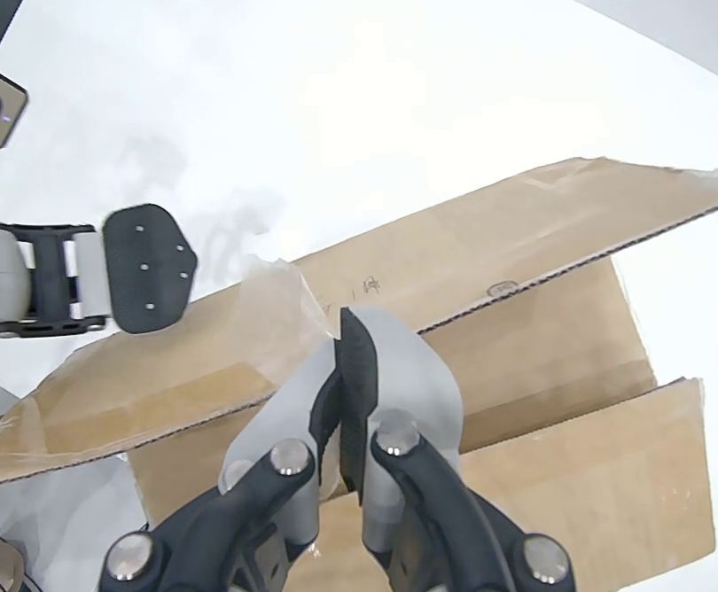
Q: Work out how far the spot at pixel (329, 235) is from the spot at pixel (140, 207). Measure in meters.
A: 0.225 meters
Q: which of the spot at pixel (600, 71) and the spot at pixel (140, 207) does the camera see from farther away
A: the spot at pixel (600, 71)
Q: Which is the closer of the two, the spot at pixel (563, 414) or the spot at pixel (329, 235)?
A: the spot at pixel (563, 414)
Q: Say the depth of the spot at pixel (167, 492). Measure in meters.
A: 0.234 meters
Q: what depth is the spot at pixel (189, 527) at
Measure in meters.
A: 0.068 meters
